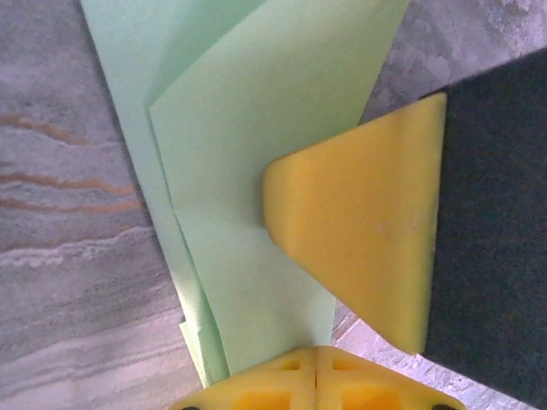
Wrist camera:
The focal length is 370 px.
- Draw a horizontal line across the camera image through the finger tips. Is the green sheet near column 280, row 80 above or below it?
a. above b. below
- a. above
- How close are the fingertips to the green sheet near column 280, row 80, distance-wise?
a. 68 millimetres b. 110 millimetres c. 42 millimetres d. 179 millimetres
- a. 68 millimetres
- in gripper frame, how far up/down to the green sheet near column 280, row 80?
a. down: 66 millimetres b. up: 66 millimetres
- b. up: 66 millimetres
